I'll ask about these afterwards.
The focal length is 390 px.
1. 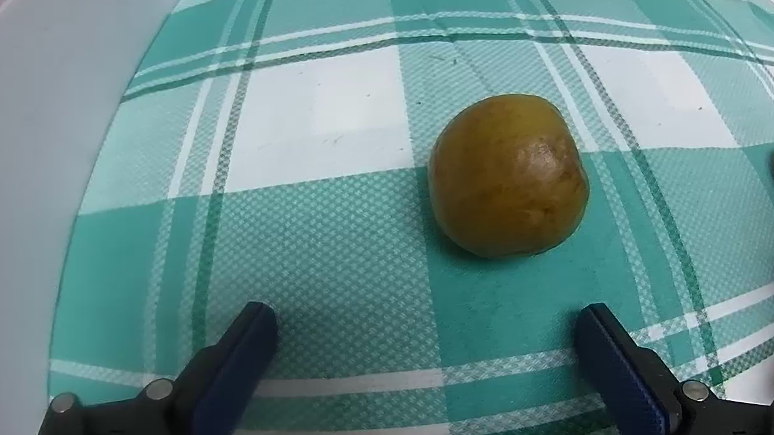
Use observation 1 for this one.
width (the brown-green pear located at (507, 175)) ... 42 mm
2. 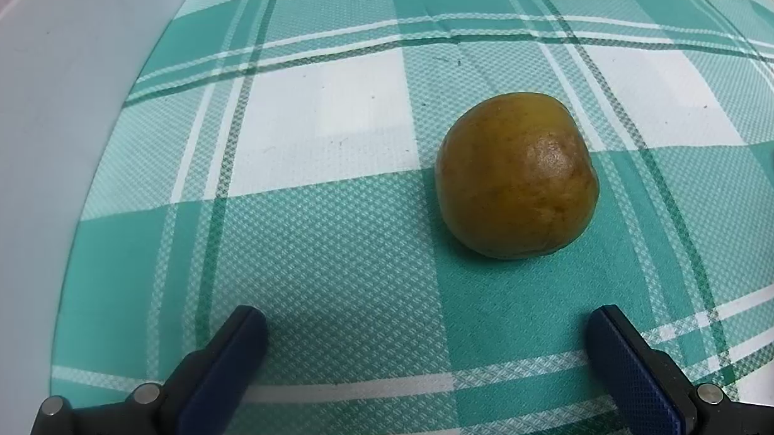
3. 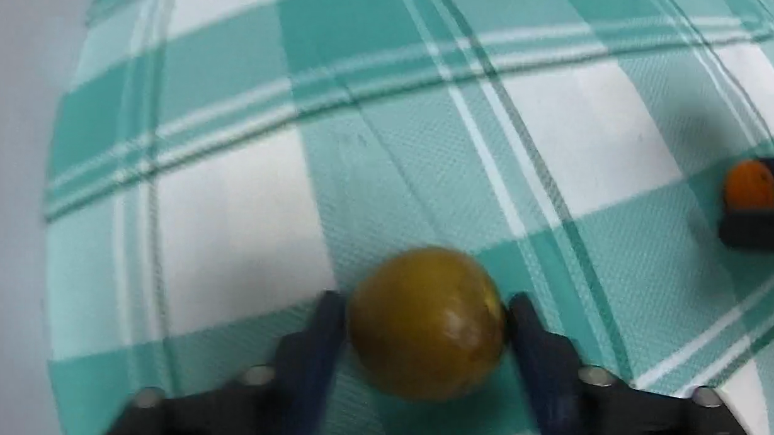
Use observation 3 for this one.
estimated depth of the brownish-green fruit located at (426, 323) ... 95 mm
